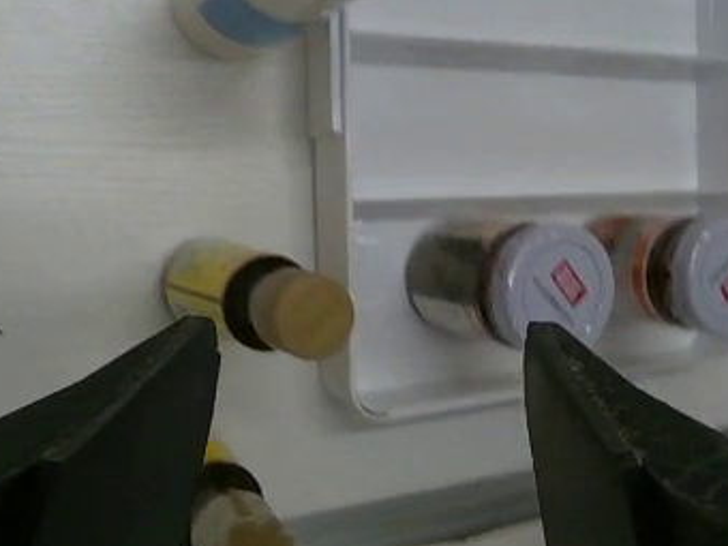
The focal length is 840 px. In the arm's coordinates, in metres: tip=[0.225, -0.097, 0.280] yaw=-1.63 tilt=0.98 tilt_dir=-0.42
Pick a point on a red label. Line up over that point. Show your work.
Red label: at (568, 279)
Going straight down, the gripper lands at: (117, 283)
Offset right in the image ≈ 0.178 m
Offset up in the image ≈ 0.003 m
Image right, in the arm's axes = (cos(yaw), sin(yaw)) = (cos(-1.63), sin(-1.63)) = (-0.059, -0.998)
Image up, in the arm's axes = (-sin(yaw), cos(yaw)) = (0.998, -0.059)
Move = offset right · image right + offset up · image up = 0.178 · (-0.059, -0.998) + 0.003 · (0.998, -0.059) = (-0.008, -0.178) m
Target = tip + move = (0.225, -0.097) + (-0.008, -0.178) = (0.217, -0.275) m
Length of the move = √((-0.008)² + (-0.178)²) = 0.178 m
Lined up before the move (within 0.02 m)? 0.178 ≥ 0.02, so no
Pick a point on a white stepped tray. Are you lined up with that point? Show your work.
White stepped tray: at (549, 65)
Going straight down, the gripper lands at: (117, 283)
Offset right in the image ≈ 0.235 m
Offset up in the image ≈ 0.121 m
Image right, in the arm's axes = (cos(yaw), sin(yaw)) = (cos(-1.63), sin(-1.63)) = (-0.059, -0.998)
Image up, in the arm's axes = (-sin(yaw), cos(yaw)) = (0.998, -0.059)
Move = offset right · image right + offset up · image up = 0.235 · (-0.059, -0.998) + 0.121 · (0.998, -0.059) = (0.107, -0.242) m
Target = tip + move = (0.225, -0.097) + (0.107, -0.242) = (0.332, -0.339) m
Length of the move = √(0.107² + (-0.242)²) = 0.265 m
Lined up (within 0.02 m)? 0.265 ≥ 0.02, so no
